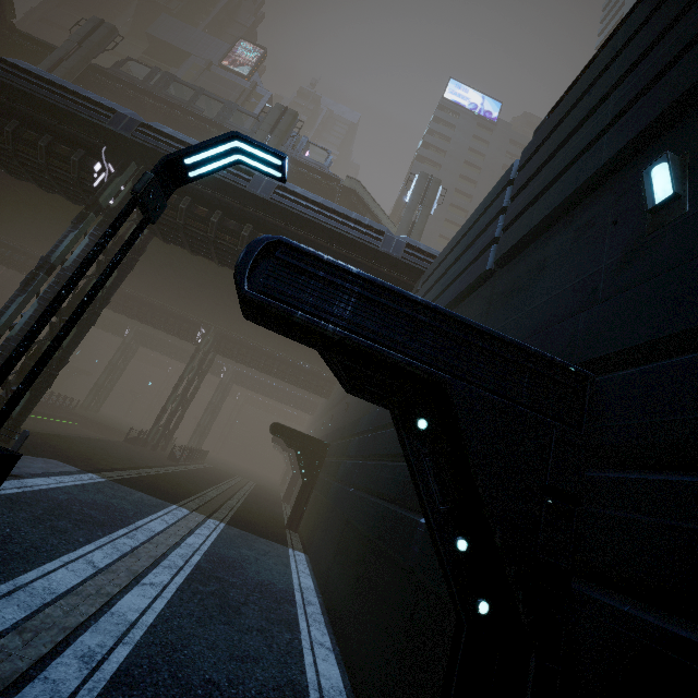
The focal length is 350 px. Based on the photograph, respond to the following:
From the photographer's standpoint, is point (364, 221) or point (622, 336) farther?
point (364, 221)

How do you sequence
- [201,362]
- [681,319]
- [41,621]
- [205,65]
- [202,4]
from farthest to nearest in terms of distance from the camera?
[202,4], [205,65], [201,362], [41,621], [681,319]

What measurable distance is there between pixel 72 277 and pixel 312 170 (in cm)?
3292

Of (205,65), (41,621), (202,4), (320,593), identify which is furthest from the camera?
(202,4)

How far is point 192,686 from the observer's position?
4770mm

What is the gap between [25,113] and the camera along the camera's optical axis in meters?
13.8

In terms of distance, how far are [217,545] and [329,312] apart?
11262mm

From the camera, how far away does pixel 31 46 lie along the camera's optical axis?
29.8 metres

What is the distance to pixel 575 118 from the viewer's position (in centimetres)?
646

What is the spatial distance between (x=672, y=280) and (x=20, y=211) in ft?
114

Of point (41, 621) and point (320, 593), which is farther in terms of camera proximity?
point (320, 593)

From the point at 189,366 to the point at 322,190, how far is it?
2036 centimetres

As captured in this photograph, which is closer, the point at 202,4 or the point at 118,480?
the point at 118,480

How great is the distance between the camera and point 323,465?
19672 millimetres

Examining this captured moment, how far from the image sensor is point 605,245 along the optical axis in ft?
14.8

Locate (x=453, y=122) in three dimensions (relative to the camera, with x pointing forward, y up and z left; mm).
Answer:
(55562, 36029, -16582)

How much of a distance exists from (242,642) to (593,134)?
10.5m

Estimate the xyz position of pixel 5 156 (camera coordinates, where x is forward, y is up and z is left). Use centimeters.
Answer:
(1451, 800, 1426)

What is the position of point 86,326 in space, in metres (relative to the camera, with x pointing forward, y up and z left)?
(15.00, 0.96, 11.27)

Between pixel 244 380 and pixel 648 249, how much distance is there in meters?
46.8

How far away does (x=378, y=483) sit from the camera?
8750 mm

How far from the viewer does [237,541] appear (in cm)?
1263

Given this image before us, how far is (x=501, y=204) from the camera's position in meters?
8.51
